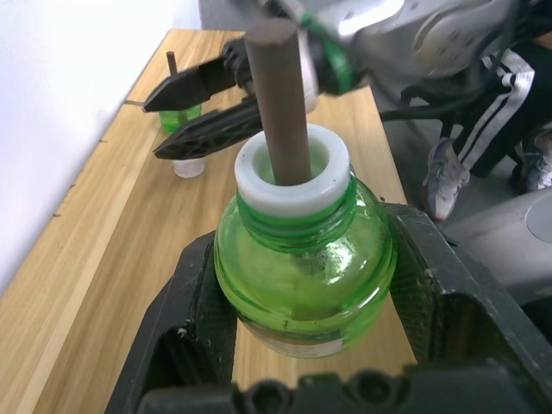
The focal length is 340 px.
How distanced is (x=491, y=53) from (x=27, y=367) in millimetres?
373

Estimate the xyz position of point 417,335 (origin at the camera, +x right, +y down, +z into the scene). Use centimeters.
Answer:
(2.9, 2.7, 7.0)

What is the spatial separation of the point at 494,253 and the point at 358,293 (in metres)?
0.308

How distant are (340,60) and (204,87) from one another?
0.331ft

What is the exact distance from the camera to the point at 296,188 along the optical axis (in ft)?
0.203

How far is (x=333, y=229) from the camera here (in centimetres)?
6.7

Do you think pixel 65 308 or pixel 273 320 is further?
pixel 65 308

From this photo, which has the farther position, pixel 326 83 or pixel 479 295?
pixel 326 83

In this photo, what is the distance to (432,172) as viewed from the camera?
3.331 feet

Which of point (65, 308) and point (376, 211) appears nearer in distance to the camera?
point (376, 211)

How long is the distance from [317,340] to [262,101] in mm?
50

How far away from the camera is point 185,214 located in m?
0.304

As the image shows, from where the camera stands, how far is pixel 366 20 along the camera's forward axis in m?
0.216

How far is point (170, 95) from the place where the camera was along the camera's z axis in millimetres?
247

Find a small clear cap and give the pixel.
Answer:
(188, 166)

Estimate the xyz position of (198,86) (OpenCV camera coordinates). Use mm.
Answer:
(-59, -89, 251)

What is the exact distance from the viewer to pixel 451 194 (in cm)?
99.4

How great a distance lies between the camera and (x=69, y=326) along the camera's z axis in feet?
0.748

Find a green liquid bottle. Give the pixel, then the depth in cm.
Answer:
[303,258], 6.9 cm
